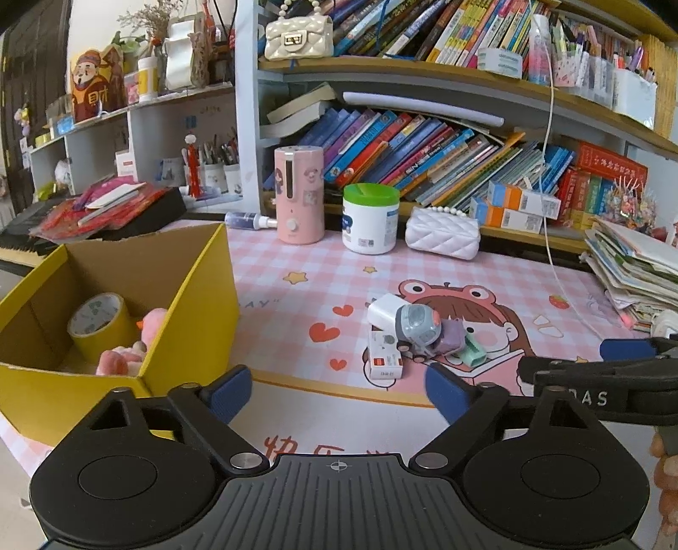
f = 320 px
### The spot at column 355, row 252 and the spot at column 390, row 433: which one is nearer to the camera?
spot at column 390, row 433

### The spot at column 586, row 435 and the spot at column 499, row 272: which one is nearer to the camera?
spot at column 586, row 435

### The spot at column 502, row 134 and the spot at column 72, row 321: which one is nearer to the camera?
spot at column 72, row 321

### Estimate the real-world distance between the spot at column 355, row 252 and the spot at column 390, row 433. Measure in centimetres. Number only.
34.4

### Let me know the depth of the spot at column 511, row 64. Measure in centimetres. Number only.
37.8

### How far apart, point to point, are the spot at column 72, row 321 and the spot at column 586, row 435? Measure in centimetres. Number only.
45.8

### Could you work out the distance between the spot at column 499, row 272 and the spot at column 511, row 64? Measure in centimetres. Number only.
37.6

